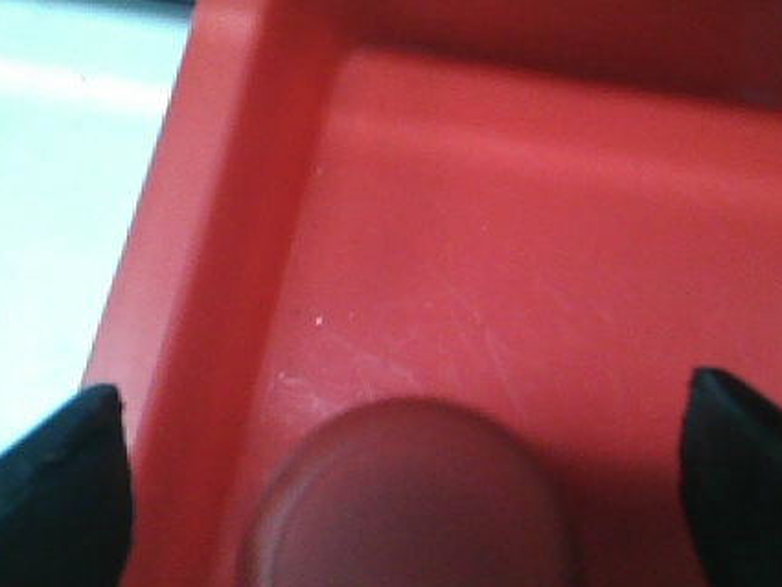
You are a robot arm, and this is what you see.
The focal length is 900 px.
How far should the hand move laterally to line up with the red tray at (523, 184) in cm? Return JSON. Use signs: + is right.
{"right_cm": 2.2}
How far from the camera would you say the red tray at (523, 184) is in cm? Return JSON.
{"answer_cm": 19.2}
